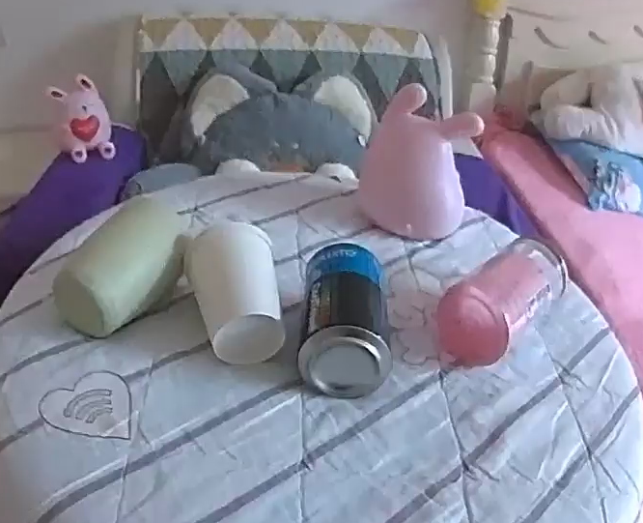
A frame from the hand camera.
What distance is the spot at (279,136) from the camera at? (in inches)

44.8

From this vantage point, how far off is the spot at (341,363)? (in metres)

0.392

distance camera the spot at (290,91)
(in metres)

1.224

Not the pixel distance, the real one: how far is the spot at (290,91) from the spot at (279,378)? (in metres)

0.918

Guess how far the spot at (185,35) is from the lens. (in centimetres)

123.4

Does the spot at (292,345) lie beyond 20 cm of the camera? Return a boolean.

True

